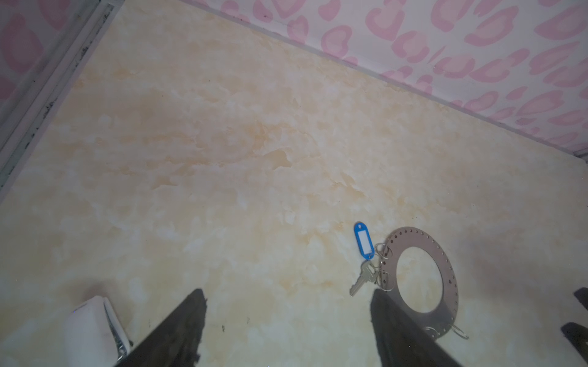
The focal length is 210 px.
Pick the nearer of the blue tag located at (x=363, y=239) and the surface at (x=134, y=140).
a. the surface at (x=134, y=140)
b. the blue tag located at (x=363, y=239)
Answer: a.
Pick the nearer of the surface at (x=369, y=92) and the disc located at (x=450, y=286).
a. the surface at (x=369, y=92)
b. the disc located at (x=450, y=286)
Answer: b.
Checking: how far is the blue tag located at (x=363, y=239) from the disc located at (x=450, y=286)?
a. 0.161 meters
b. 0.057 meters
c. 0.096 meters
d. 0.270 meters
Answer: a.
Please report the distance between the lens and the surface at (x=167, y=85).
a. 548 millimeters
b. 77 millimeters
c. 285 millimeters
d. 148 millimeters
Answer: c.
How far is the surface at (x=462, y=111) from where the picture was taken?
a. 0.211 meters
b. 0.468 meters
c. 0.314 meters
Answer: b.
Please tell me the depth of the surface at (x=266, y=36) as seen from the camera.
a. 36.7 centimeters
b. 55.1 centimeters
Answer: a.
